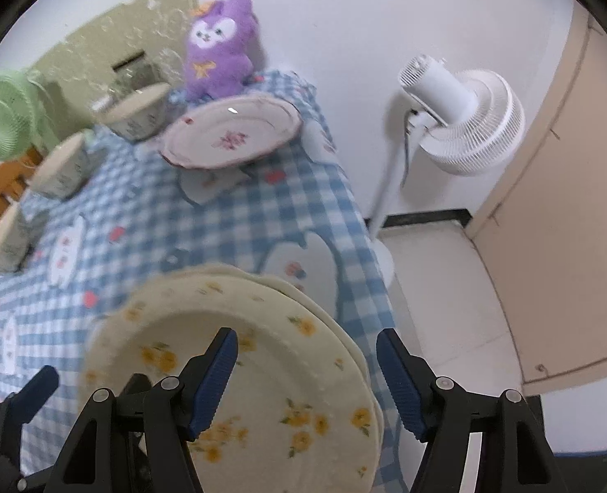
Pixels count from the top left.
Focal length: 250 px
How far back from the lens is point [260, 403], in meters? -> 0.136 m from the camera.
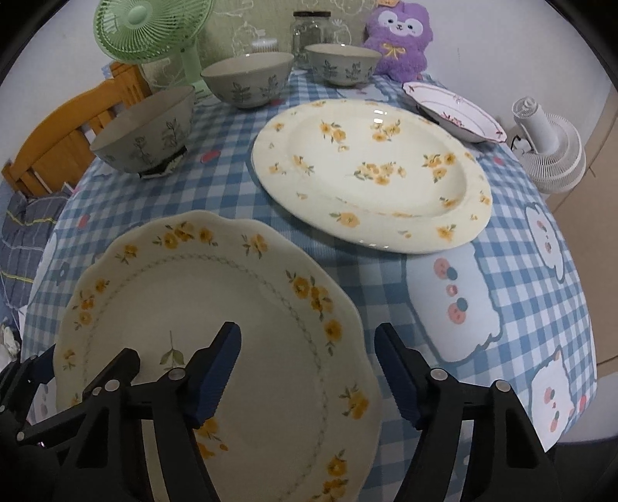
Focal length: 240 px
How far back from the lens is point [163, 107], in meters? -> 0.195 m from the camera.
